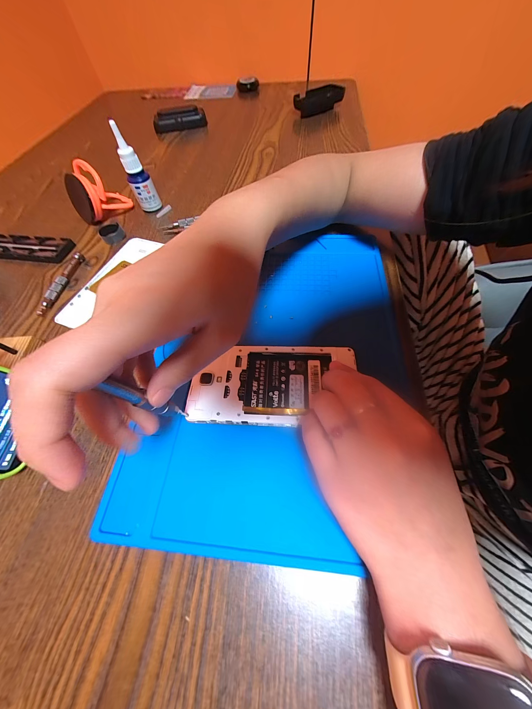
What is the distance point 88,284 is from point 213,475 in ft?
0.85

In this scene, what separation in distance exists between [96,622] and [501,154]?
0.40 m

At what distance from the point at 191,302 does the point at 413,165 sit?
240mm

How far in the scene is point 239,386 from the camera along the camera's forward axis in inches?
7.42

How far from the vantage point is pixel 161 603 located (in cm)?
13.6

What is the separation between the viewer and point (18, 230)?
344 mm

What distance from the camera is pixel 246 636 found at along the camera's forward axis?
5.04 inches

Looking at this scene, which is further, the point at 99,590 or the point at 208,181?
the point at 208,181

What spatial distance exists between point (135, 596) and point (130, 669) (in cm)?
2.9

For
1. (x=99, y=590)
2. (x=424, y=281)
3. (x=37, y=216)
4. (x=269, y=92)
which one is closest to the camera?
(x=99, y=590)

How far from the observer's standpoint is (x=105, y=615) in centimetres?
13.5

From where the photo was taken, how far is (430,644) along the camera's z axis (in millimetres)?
94

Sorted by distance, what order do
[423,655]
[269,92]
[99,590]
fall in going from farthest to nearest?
[269,92], [99,590], [423,655]

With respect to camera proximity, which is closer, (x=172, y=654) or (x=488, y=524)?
(x=172, y=654)

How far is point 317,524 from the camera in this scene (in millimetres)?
152

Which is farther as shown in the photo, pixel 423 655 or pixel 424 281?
pixel 424 281

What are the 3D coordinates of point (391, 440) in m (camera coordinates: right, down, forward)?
(0.065, 0.045, 0.117)

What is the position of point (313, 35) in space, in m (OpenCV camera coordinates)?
(0.132, -0.886, 0.626)

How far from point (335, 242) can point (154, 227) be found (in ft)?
0.82

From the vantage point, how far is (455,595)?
101mm

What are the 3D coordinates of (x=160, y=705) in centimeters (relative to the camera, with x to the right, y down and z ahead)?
(-5.6, 18.4, 11.8)

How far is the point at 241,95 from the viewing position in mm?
571

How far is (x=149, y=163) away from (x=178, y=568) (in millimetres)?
582
